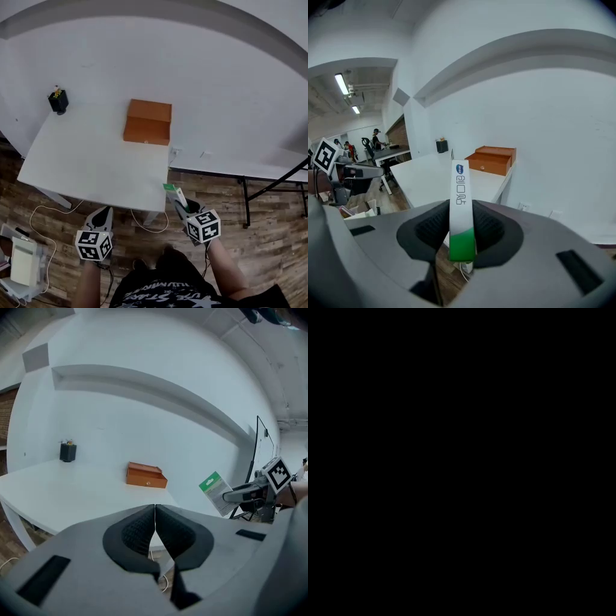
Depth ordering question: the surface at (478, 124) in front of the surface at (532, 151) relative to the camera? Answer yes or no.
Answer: no
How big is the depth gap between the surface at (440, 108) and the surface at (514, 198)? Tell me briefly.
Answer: 30.4cm farther.
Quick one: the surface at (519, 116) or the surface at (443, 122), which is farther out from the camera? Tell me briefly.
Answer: My answer is the surface at (443, 122).
